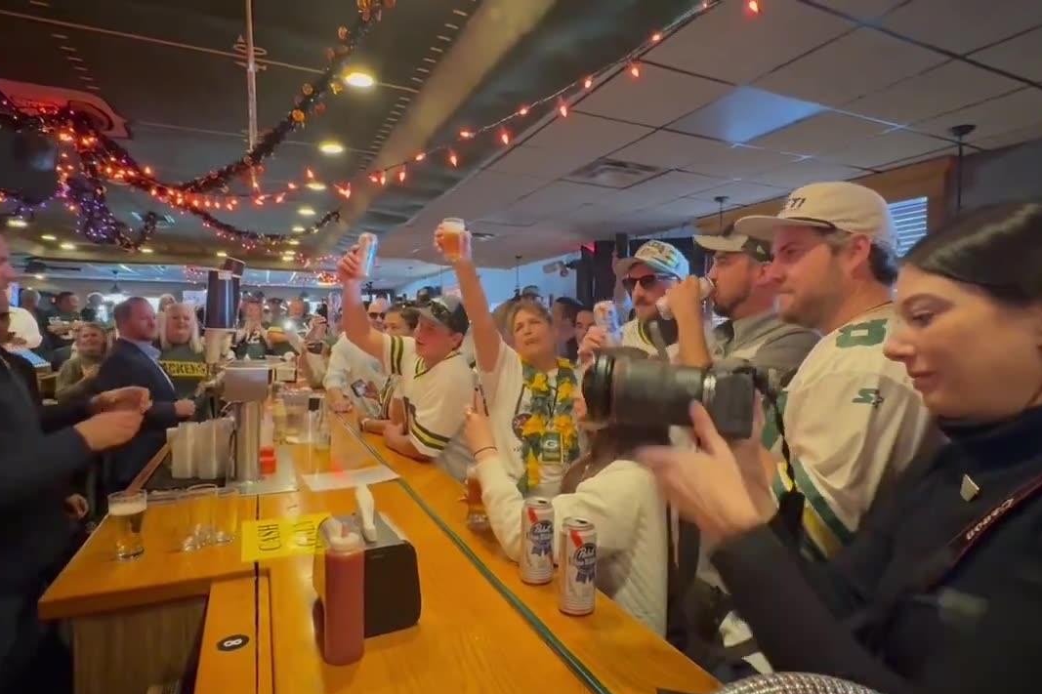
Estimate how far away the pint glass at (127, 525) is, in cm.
129.3
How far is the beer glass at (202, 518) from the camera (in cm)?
152.0
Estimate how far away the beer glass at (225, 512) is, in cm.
150.1
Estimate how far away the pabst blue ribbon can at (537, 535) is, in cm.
116.0
